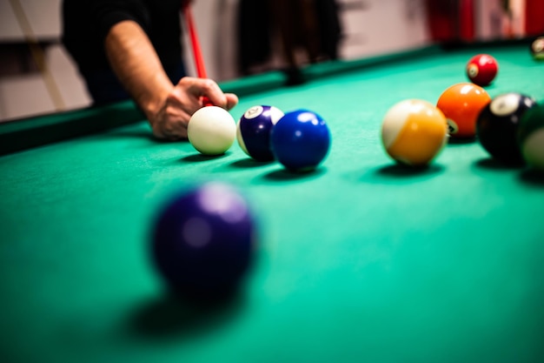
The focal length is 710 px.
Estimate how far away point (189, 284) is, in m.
0.46
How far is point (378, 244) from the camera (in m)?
0.48
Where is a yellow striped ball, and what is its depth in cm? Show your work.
Position in the image: (414, 132)
Edges: (394, 159), (434, 105)
Span in pixels = sqrt((434 - 394)^2 + (159 - 105)^2) = 67 px
Physical span ≈ 5.7 cm
Distance from the camera = focal length * physical span / span in pixels = 710 * 5.7 / 67 = 60.4 cm
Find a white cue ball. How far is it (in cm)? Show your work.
Position in the image: (211, 131)
Edges: (188, 124), (235, 137)
Span in pixels = sqrt((235 - 188)^2 + (137 - 124)^2) = 49 px
Physical span ≈ 5.0 cm
Distance from the camera = focal length * physical span / span in pixels = 710 * 5.0 / 49 = 72.4 cm
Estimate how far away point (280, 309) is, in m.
0.45
